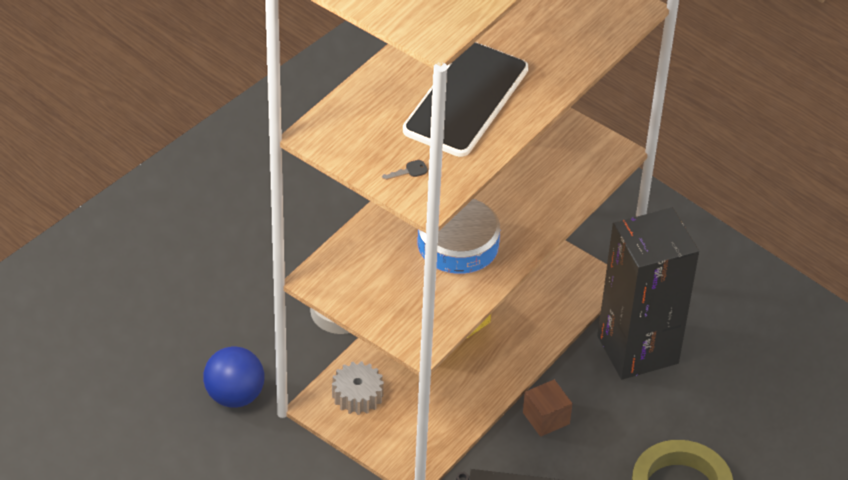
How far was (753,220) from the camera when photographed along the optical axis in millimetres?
3969

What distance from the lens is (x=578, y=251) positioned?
2.663m

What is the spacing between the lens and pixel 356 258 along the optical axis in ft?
7.751

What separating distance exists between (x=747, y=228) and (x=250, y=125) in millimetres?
1402

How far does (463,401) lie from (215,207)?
0.411 meters

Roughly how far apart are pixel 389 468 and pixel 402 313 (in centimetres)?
21.6

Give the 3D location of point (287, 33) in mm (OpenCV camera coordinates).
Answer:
(-255, -386, 4250)

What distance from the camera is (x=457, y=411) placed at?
8.202 feet

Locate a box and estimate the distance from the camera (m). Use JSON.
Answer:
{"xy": [647, 292], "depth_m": 2.440}

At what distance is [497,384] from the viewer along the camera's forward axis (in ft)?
8.290

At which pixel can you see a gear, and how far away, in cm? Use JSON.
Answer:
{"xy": [357, 388], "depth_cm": 248.7}

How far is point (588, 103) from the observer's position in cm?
415.0

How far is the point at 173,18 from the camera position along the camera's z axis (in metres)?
4.268

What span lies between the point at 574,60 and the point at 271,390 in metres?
0.535

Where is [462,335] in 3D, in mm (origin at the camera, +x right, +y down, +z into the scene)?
(39, 97, 2298)

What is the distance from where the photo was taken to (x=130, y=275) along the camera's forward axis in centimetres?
262.6

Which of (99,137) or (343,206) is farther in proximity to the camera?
(99,137)

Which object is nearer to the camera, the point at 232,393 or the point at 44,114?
the point at 232,393

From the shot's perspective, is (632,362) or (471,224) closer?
(471,224)
